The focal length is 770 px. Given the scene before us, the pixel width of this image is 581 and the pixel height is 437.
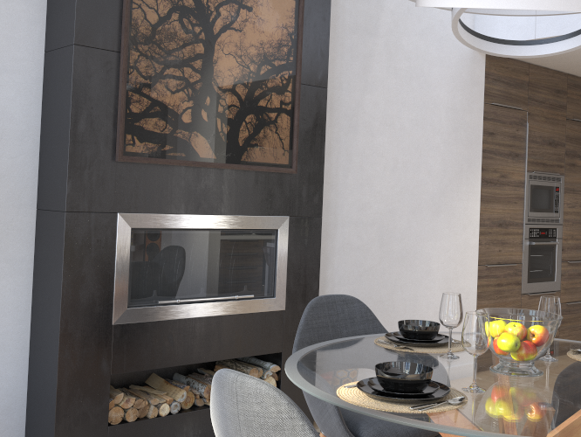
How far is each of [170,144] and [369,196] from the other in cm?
174

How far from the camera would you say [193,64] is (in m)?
3.80

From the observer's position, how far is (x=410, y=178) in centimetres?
534

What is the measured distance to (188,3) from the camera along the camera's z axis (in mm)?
3771

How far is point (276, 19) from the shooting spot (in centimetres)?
411

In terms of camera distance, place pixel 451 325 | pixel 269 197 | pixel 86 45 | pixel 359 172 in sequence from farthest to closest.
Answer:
1. pixel 359 172
2. pixel 269 197
3. pixel 86 45
4. pixel 451 325

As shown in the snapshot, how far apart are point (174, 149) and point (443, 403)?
83.7 inches

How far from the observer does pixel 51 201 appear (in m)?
3.57

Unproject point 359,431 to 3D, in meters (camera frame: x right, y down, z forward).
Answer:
(0.26, 0.78, 2.88)

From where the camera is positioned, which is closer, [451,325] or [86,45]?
[451,325]

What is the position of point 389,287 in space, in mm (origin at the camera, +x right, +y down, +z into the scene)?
(673, 465, 5249)

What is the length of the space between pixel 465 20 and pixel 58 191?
344cm

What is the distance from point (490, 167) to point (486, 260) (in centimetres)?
72

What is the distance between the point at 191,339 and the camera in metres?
3.90

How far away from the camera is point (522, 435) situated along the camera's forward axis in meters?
1.79

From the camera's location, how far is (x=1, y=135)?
11.8 feet

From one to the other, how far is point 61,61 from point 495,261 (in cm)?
377

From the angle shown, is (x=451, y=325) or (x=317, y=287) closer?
(x=451, y=325)

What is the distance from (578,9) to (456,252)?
372 cm

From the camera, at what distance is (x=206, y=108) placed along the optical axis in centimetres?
386

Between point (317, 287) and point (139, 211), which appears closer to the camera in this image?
point (139, 211)

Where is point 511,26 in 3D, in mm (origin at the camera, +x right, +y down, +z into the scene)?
(1604, -1389, 5466)

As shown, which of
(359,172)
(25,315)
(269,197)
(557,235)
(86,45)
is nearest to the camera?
(86,45)
